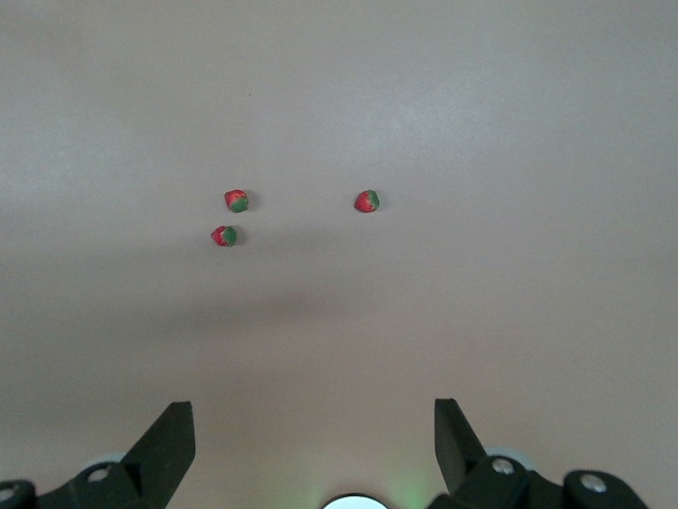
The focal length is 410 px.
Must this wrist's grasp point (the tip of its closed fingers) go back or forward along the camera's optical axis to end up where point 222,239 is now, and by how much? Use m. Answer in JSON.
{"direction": "forward", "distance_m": 0.432}

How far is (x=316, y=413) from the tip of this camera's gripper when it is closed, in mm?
555

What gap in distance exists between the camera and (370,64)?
567 mm

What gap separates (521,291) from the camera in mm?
631

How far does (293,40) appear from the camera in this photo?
0.562 meters

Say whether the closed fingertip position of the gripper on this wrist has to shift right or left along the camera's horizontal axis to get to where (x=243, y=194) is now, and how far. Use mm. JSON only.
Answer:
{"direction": "left", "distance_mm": 130}

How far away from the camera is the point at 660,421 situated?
0.672 meters

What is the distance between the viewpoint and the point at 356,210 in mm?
610

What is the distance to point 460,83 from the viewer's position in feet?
1.870

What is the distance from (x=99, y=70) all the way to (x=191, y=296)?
1.148ft

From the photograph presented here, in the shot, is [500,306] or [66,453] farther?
[66,453]

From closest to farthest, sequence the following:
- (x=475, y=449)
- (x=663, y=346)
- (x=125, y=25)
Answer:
(x=475, y=449) < (x=125, y=25) < (x=663, y=346)

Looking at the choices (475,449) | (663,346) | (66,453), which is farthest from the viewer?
(66,453)

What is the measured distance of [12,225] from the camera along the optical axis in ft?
2.047

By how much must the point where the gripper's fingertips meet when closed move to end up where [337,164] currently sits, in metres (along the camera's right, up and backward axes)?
(0.005, 0.192, -0.433)

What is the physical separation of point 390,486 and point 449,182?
0.523 meters

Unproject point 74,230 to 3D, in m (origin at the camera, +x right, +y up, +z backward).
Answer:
(-0.410, 0.039, -0.624)

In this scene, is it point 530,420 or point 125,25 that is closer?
point 125,25

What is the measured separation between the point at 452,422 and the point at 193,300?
0.582m

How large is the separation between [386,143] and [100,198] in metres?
0.435

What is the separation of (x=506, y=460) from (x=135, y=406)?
727mm

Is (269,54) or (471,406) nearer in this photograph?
(269,54)

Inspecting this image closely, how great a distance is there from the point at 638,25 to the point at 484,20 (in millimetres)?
207

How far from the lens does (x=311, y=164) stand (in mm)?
597

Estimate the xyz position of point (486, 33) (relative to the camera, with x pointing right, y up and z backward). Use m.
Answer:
(0.198, 0.304, -0.556)

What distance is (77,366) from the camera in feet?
2.201

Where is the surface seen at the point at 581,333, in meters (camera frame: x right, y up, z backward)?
(0.379, -0.122, -0.643)
